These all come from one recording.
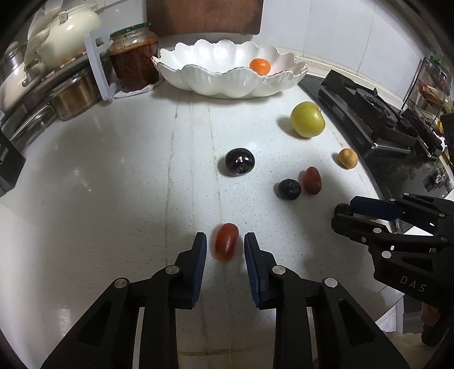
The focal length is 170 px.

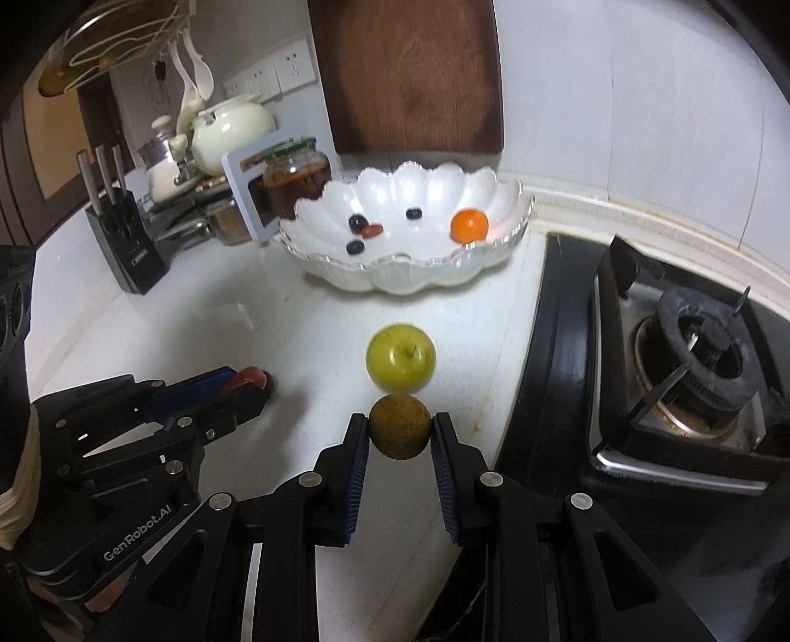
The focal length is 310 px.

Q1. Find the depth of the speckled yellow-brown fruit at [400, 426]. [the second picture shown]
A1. Roughly 111 mm.

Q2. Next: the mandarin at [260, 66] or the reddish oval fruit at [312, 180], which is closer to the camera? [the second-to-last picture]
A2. The closer one is the reddish oval fruit.

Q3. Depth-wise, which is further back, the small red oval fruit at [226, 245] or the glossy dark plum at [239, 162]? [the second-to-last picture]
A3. That would be the glossy dark plum.

